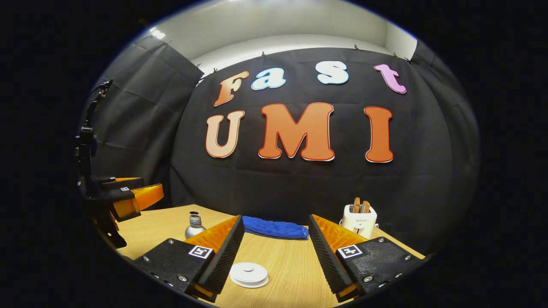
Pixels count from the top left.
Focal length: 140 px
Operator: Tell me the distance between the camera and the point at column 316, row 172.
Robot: 60.3 cm from the camera.
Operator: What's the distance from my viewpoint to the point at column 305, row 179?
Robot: 62.0 cm, roughly.
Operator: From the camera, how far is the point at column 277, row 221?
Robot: Estimated at 64.9 cm.
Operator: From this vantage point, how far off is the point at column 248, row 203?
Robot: Somewhere near 70.2 cm.
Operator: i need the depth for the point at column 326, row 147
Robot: It's about 58.8 cm away.
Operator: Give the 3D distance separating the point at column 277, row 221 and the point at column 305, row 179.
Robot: Roughly 29.9 cm.
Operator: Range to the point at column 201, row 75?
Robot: 124.8 cm, roughly.
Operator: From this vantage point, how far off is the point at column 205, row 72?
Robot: Somewhere near 132.1 cm.
